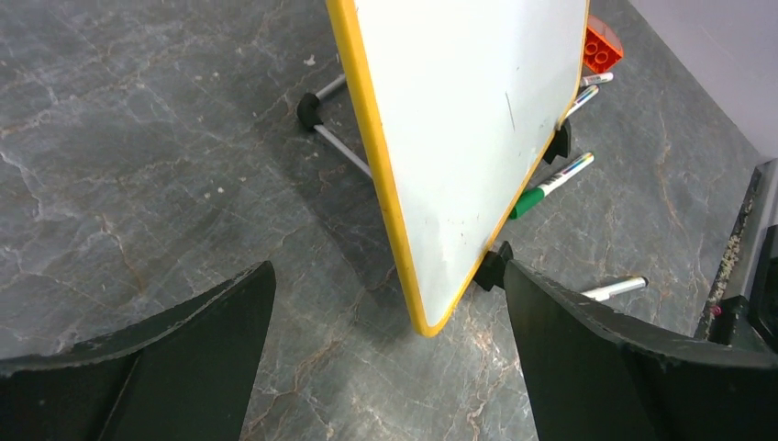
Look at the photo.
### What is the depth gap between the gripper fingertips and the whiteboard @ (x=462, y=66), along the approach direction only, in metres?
0.077 meters more.

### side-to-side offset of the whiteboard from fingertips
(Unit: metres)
0.031 meters to the right.

